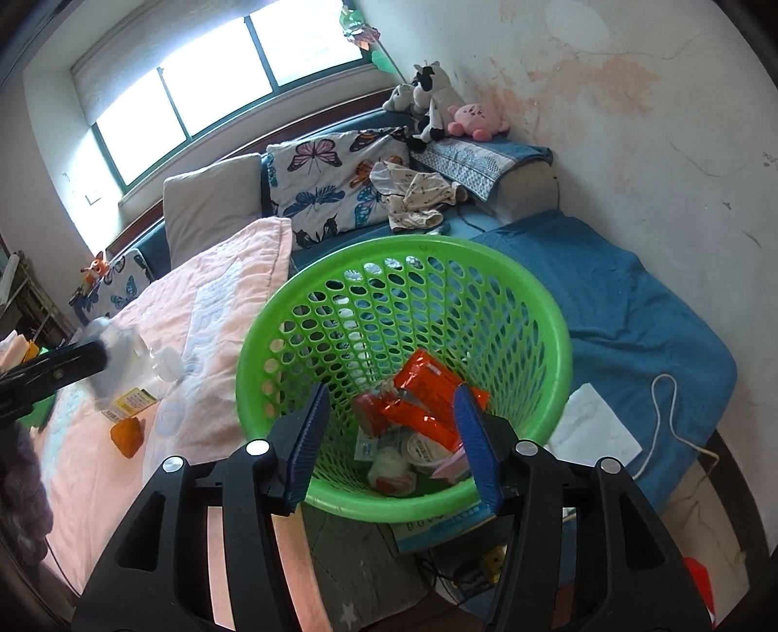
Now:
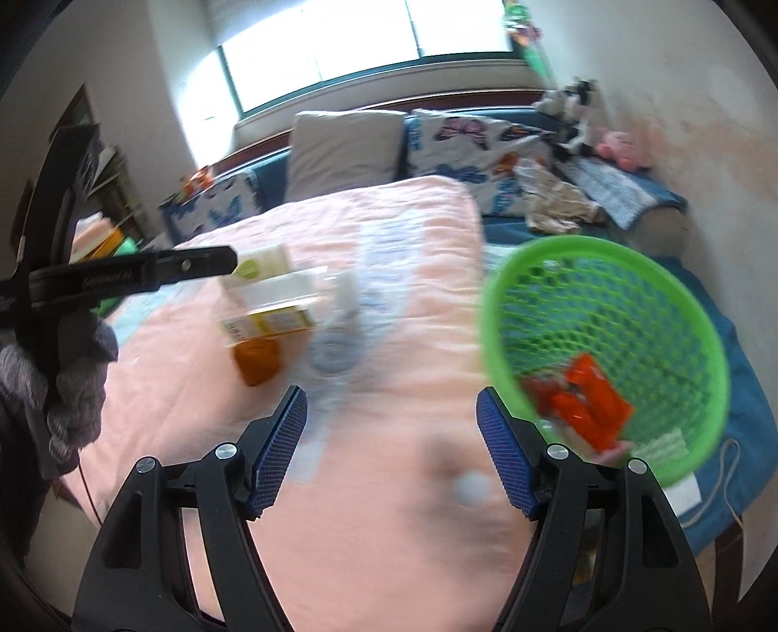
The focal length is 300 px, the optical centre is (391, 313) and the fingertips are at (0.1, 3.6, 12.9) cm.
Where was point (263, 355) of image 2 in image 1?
[128, 432]
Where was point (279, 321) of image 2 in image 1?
[134, 401]
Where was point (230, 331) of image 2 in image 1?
[111, 417]
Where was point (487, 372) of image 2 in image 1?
[239, 416]
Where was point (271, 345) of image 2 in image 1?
[133, 422]
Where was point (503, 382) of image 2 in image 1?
[248, 422]
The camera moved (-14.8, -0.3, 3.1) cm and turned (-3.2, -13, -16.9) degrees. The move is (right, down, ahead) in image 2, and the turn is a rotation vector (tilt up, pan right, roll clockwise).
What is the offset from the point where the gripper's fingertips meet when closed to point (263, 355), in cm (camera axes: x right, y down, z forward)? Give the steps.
Same point in image 1: (128, 432)
Lens distortion: too large to triangulate
Depth ≈ 25.6 cm
Right of the camera ≈ -11.8 cm
Down from the camera ≈ 3.9 cm
Offset = (right, down, depth) − fingertips = (-11.8, 3.9, 25.6) − (0.1, 3.6, 12.9) = (-11.9, 0.3, 12.7) cm
Is that point where the fingertips would close? no
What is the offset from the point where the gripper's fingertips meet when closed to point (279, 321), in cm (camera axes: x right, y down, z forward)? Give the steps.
Same point in image 1: (134, 401)
Lens distortion: too large to triangulate
Depth ≈ 28.4 cm
Right of the camera ≈ -11.1 cm
Down from the camera ≈ 0.7 cm
Offset = (right, down, depth) − fingertips = (-11.1, 0.7, 28.4) − (0.1, 3.6, 12.9) = (-11.2, -2.9, 15.5) cm
Is that point where the fingertips would close? no
